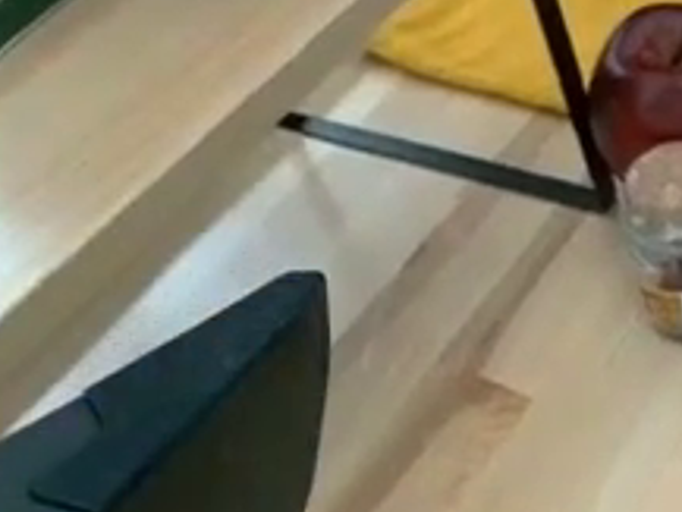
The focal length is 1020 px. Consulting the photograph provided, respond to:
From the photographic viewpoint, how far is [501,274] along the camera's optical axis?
15.22 inches

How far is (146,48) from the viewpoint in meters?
0.30

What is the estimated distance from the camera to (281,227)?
0.46m

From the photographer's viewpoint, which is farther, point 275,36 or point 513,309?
point 513,309

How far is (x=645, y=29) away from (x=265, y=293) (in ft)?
0.90

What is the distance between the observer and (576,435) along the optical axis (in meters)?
0.32

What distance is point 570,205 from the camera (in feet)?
1.31

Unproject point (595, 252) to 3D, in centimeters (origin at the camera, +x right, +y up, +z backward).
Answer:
(9.6, 0.1, -37.6)

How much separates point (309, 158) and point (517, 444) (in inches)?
7.99

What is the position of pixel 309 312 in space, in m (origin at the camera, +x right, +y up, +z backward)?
(-0.003, -0.005, -0.099)

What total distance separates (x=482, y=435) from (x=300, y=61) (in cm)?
14.2

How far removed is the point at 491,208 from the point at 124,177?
19.9 centimetres

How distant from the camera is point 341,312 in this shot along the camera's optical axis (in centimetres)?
40.5

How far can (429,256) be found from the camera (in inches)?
16.18

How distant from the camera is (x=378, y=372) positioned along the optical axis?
37.6 cm

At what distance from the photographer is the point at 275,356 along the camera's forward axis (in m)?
0.09

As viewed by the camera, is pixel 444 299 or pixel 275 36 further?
pixel 444 299

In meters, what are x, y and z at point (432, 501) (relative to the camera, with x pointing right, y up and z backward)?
(0.030, -0.076, -0.328)

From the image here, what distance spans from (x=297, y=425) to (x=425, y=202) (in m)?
0.34

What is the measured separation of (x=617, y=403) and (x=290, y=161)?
220 mm
